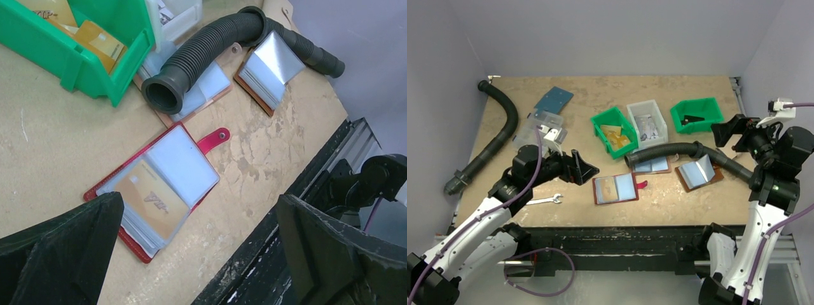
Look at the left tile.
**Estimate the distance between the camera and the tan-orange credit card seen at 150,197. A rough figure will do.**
~32 cm.

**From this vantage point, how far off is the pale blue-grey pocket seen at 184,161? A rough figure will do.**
~36 cm.

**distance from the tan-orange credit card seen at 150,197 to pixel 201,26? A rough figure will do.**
~32 cm.

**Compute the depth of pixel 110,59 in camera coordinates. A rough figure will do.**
~36 cm.

